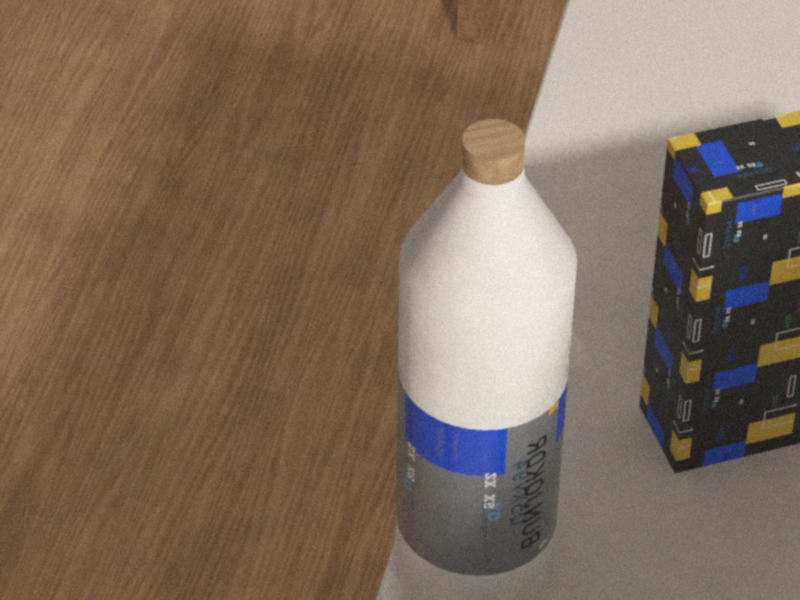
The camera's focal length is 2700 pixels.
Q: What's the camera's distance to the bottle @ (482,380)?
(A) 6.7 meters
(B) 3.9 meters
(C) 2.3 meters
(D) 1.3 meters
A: (D) 1.3 meters
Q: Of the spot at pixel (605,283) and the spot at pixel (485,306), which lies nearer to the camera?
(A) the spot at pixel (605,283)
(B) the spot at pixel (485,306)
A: (B) the spot at pixel (485,306)
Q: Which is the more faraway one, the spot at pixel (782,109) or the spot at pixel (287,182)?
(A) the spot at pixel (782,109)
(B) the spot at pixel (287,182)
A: (B) the spot at pixel (287,182)
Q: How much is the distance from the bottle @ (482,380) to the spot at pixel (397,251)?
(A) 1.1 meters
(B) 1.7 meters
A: (B) 1.7 meters
